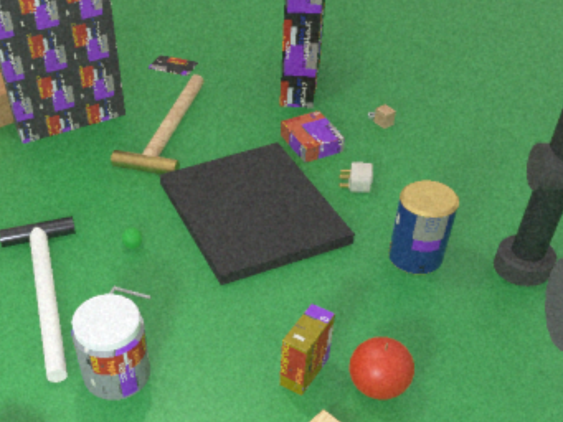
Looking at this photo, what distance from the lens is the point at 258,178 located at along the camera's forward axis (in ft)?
3.77

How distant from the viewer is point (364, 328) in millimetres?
948

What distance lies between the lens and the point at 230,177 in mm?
1151

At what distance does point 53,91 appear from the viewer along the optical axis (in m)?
1.22

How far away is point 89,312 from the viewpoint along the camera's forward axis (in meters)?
0.81

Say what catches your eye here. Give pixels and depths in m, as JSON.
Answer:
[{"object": "hammer", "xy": [45, 286], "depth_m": 0.948}]

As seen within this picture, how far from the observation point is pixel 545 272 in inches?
39.53

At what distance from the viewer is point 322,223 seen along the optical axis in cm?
107.4

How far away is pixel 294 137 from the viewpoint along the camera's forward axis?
4.030 ft
